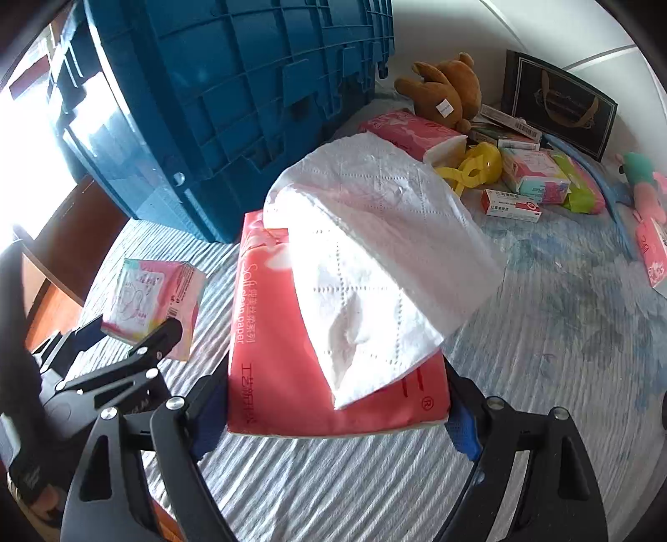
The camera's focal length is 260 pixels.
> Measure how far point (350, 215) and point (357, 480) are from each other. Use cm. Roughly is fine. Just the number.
16
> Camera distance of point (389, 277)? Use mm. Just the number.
74
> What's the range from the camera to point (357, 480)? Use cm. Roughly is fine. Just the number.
13
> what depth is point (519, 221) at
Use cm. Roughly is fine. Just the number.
22
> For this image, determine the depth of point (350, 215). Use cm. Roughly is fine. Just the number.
9
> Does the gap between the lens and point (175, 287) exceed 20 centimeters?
no
